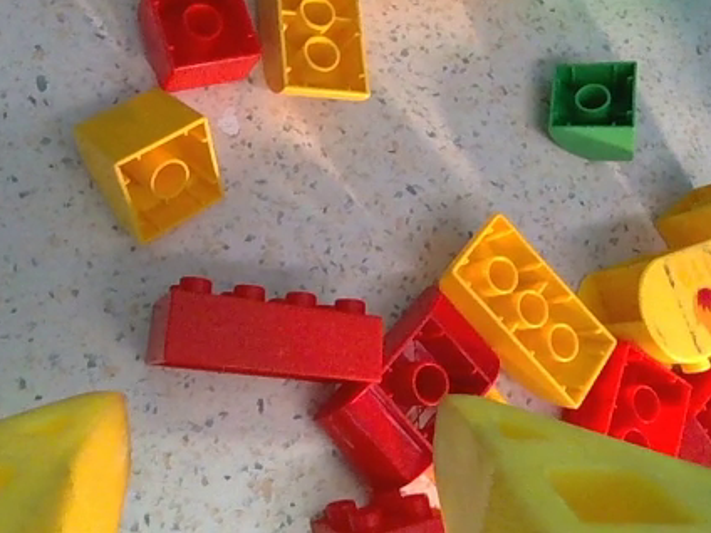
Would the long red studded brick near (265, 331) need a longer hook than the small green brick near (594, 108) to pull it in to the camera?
no

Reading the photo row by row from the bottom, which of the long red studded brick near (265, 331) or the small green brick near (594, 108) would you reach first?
the long red studded brick

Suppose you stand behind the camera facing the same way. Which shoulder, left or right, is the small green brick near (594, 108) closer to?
right

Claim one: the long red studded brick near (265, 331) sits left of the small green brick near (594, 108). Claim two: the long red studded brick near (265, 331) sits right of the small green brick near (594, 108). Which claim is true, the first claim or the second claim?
the first claim

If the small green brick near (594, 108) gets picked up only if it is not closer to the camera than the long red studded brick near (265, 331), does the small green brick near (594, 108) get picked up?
yes

